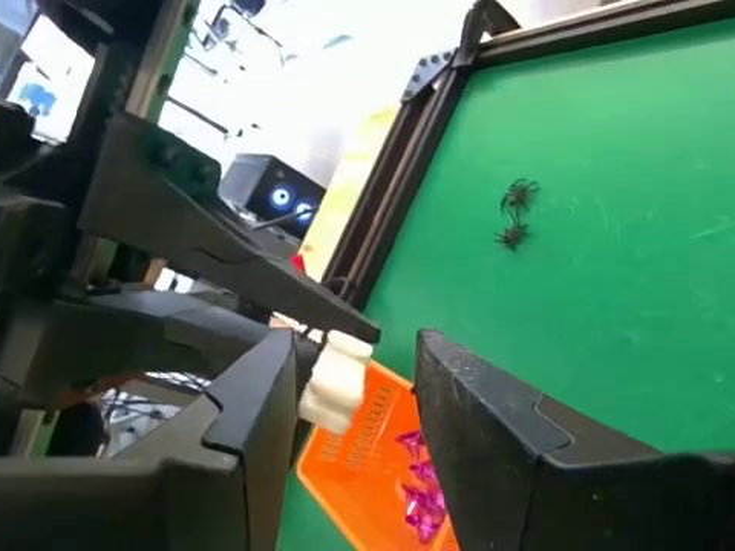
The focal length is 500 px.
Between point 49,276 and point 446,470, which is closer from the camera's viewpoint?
point 446,470

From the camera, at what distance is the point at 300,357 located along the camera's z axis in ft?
0.417

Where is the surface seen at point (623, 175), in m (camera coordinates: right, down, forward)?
(0.177, -0.070, 0.363)

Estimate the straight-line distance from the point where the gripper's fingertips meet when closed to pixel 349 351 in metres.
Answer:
0.016

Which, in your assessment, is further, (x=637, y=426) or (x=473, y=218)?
(x=473, y=218)

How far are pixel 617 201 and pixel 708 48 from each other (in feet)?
0.377

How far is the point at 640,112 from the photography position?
0.372 m

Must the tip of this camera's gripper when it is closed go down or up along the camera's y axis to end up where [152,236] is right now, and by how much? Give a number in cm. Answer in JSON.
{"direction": "up", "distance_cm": 2.7}

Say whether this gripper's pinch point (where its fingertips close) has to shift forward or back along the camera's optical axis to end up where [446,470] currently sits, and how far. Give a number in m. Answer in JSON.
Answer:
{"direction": "back", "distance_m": 0.020}

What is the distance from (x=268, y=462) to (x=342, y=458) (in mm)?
371

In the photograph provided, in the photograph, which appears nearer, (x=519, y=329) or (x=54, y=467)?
(x=54, y=467)

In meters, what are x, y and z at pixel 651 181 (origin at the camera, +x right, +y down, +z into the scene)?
(0.186, -0.062, 0.347)

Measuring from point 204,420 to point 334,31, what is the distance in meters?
3.042

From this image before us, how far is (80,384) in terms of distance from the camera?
0.119m

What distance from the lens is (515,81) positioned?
485mm

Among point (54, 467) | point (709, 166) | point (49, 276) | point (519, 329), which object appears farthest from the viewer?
point (519, 329)

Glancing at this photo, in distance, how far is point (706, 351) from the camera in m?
0.286

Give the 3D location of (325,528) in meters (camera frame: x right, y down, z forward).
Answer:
(-0.038, 0.225, 0.441)

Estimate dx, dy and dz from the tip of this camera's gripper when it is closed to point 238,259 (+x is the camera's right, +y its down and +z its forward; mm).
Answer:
(-32, -22, 11)

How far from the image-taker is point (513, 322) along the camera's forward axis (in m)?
0.383

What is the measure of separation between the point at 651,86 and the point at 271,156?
5.443 ft

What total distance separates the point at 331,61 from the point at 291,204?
3.594 ft

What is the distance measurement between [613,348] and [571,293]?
0.049 m

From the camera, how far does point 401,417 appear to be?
0.420 metres

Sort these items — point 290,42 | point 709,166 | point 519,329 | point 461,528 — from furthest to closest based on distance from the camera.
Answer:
1. point 290,42
2. point 519,329
3. point 709,166
4. point 461,528

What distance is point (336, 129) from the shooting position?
2303mm

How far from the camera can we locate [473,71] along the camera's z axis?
0.535 metres
